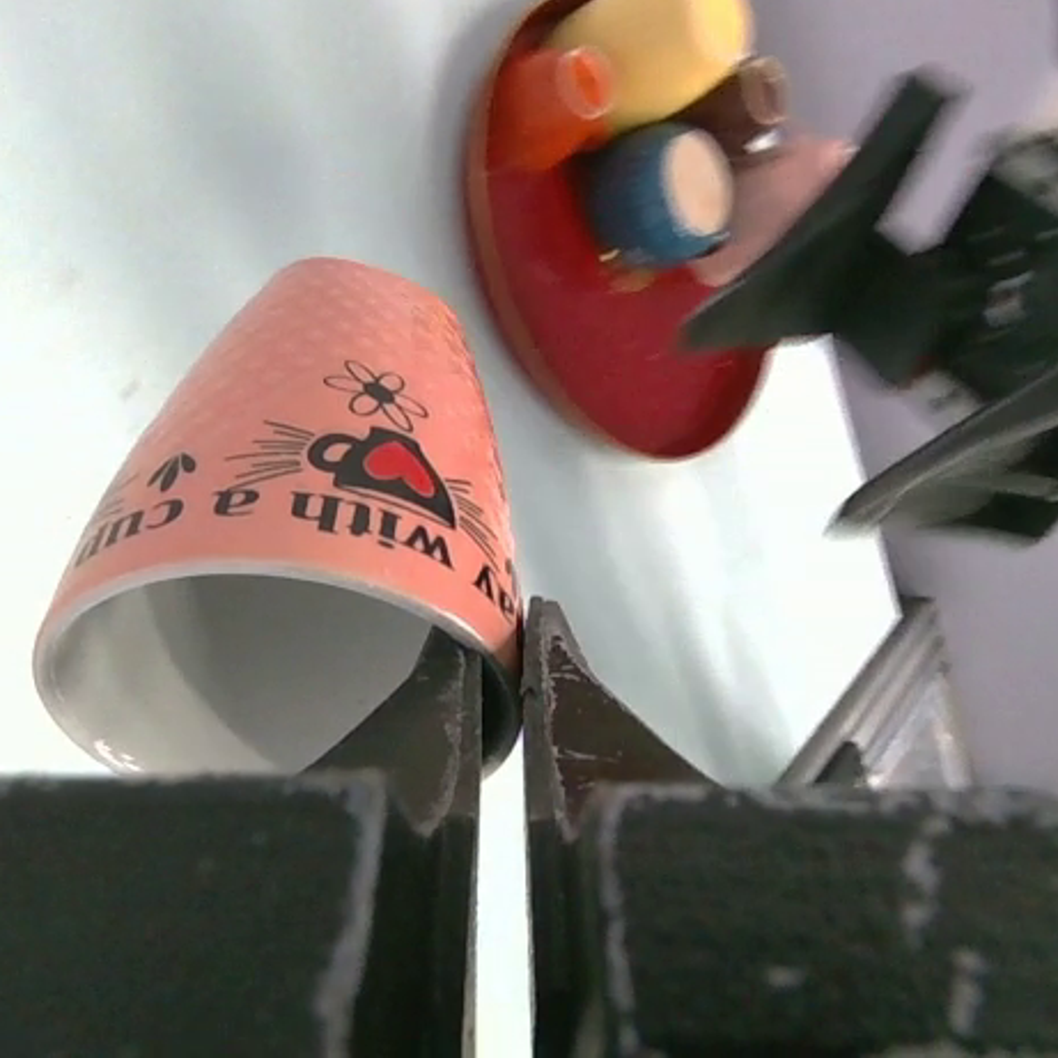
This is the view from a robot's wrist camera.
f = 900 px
Question: Suppose the robot spins its wrist half a turn around the camera's viewing axis. Would the adjacent blue patterned cup then appear right or left of the glossy orange ceramic mug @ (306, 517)?
Answer: left

Question: If you nudge a selection box from the glossy orange ceramic mug to the adjacent blue patterned cup on this image using arrow keys, do you press right or left?
Answer: right

Question: If the photo were flipped upside down, which of the adjacent blue patterned cup or the glossy orange ceramic mug would end up nearer the bottom edge?
Answer: the adjacent blue patterned cup

Question: Judging sizes from this photo as if everything were the same distance away, would you underestimate or overestimate the size of the adjacent blue patterned cup relative to the glossy orange ceramic mug?
Answer: underestimate

Question: Sorting objects by depth in ascending order, with depth measured from the camera, which comes last, the adjacent blue patterned cup or the glossy orange ceramic mug?
Answer: the adjacent blue patterned cup

